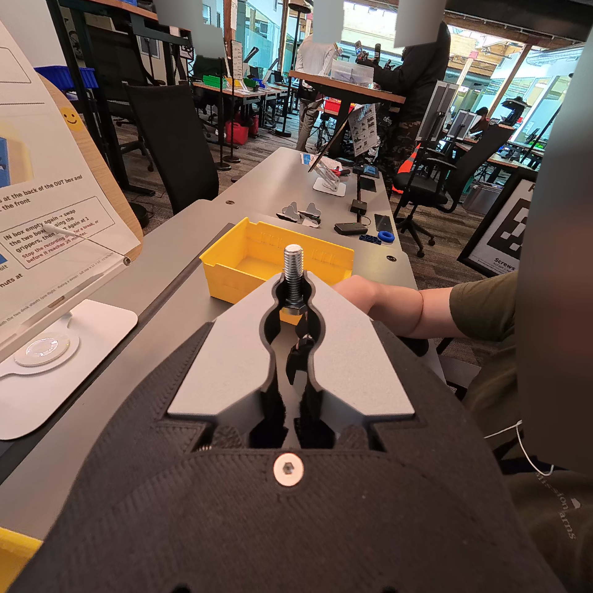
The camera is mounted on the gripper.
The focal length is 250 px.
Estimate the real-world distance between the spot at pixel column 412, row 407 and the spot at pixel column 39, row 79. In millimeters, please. around 466 millimetres
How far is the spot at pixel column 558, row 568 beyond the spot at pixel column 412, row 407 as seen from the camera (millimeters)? around 193 millimetres
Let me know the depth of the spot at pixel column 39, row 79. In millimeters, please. around 276 millimetres
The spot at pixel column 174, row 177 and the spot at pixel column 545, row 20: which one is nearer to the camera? the spot at pixel column 174, row 177
